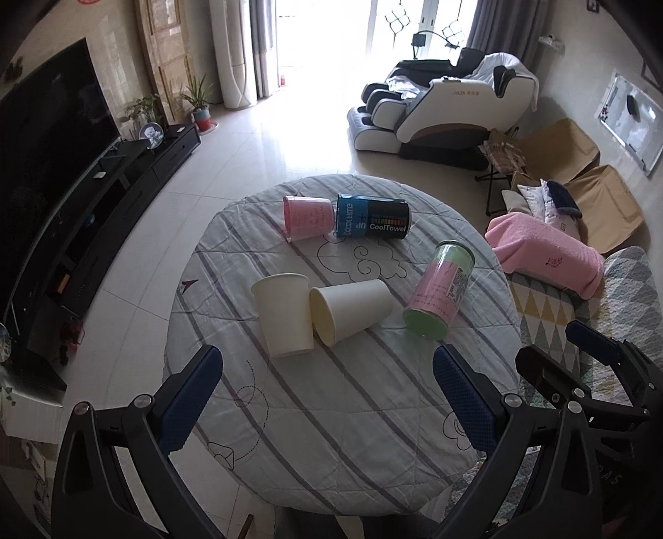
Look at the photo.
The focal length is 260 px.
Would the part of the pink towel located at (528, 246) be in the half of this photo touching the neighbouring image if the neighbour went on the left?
no
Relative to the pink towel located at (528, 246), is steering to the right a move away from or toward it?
toward
